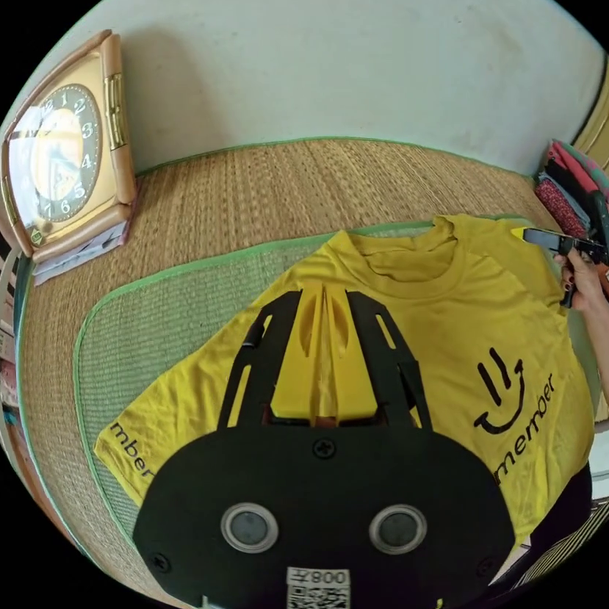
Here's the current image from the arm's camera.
> From where this photo was taken, how far away is the point at (x=300, y=185)?
about 12.3 inches
> If you stretched a string from the point at (x=300, y=185) straight to the point at (x=474, y=410), how long would it be?
about 16.8 inches
> For this photo, is the point at (x=442, y=249) or the point at (x=471, y=180) closer to the camera?
the point at (x=442, y=249)
> Now determine: the point at (x=371, y=339) or the point at (x=401, y=277), which is farther from the camera?
the point at (x=401, y=277)
> How far is the point at (x=474, y=410) from where the picture was taken?
about 7.5 inches
> What depth would a depth sensor at the camera report for the point at (x=242, y=210)?
about 11.3 inches
